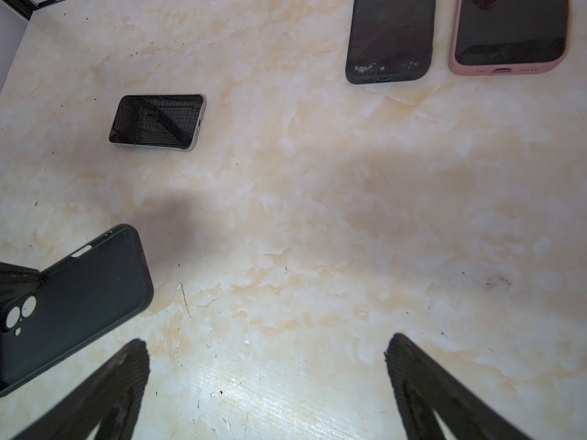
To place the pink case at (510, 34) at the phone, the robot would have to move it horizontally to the left in the image.
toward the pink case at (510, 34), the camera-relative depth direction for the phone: closer
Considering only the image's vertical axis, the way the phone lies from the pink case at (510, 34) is down.
